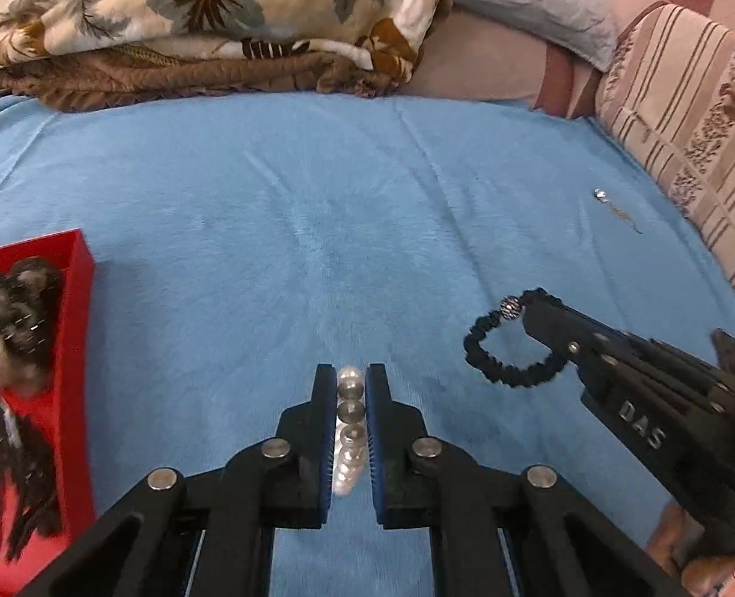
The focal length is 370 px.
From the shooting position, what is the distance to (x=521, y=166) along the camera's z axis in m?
0.398

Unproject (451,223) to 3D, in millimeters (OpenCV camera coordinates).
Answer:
(72, -64, 309)

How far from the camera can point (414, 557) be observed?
0.153 meters

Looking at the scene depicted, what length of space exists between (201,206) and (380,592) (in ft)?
0.954

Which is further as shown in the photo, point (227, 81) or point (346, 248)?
point (227, 81)

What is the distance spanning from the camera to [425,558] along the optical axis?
0.153 meters

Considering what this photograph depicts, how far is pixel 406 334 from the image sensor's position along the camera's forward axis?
0.236 m

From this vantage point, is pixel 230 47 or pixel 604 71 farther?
pixel 604 71

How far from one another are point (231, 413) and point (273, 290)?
3.43 inches

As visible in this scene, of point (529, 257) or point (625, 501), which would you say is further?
point (529, 257)

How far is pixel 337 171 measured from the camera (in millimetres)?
325

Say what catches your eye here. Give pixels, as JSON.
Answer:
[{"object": "black bracelet", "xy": [511, 358]}, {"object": "white pearl bracelet", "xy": [348, 430]}, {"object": "striped cushion", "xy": [715, 130]}]

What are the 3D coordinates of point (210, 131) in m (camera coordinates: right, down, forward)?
(-0.166, -0.177, 0.338)

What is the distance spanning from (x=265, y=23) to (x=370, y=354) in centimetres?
39.2

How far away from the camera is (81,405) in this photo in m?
0.155

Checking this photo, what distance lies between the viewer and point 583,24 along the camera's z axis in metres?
0.402

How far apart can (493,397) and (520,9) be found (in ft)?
1.778

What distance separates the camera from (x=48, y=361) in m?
0.154
